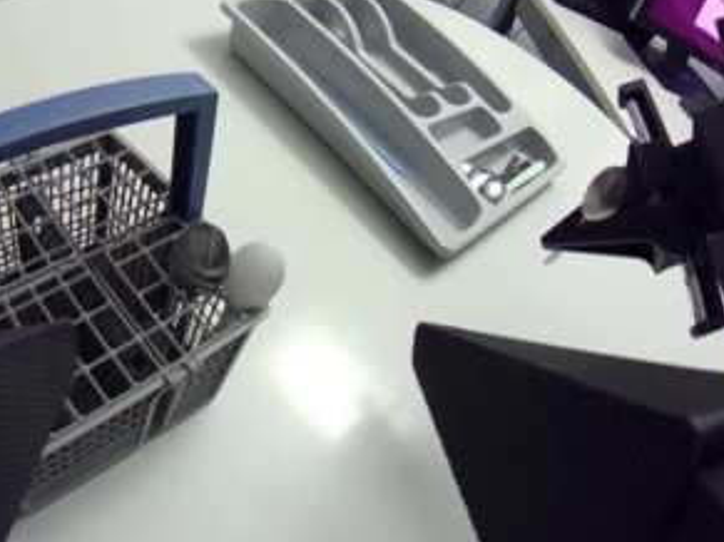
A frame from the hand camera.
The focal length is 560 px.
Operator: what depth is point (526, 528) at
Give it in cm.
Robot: 8.3 centimeters
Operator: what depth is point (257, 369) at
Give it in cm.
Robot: 38.4 centimeters
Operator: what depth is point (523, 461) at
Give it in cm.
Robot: 8.5 centimeters
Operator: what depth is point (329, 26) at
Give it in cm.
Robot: 64.2 centimeters
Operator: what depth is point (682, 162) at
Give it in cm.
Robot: 28.8 centimeters
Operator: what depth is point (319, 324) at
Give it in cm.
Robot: 42.7 centimeters
